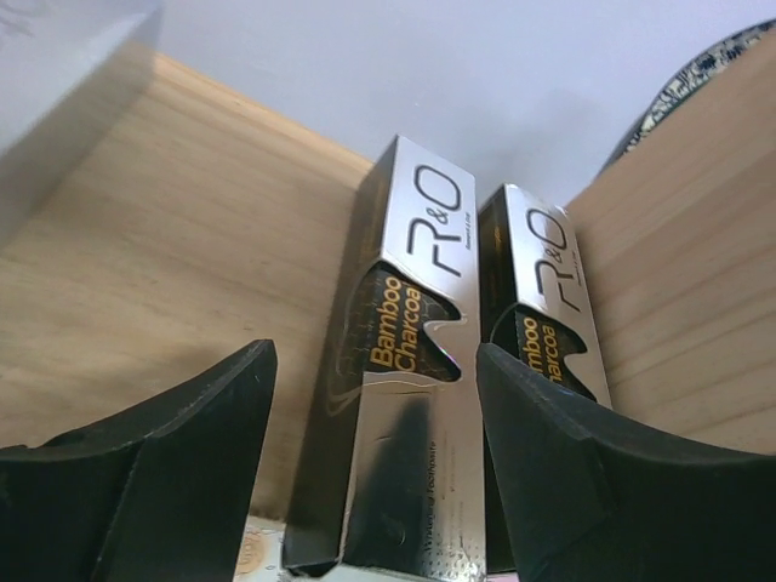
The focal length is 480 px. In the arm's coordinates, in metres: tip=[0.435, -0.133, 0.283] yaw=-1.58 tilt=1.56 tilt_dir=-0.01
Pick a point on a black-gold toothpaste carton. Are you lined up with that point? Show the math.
Black-gold toothpaste carton: at (389, 494)
Going straight down, the gripper lands at: (365, 361)
Offset right in the picture ≈ 0.009 m
Offset up in the picture ≈ -0.040 m
Picture right, in the arm's axes = (cos(yaw), sin(yaw)) = (cos(-1.58), sin(-1.58)) = (-0.009, -1.000)
Picture up, in the arm's axes = (-sin(yaw), cos(yaw)) = (1.000, -0.009)
Move = offset right × picture right + offset up × picture up = 0.009 × (-0.009, -1.000) + (-0.040) × (1.000, -0.009) = (-0.040, -0.009) m
Target = tip + move = (0.435, -0.133) + (-0.040, -0.009) = (0.395, -0.142) m
Distance to move = √((-0.040)² + (-0.009)²) = 0.041 m
Lined up (within 0.02 m)? 0.041 ≥ 0.02, so no
